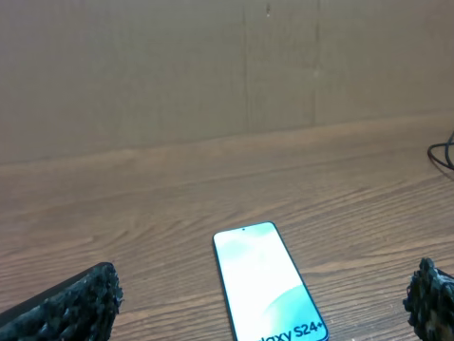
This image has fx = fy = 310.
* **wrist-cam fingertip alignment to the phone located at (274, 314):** Right 0.4 centimetres and down 15.6 centimetres
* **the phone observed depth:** 26.6 centimetres
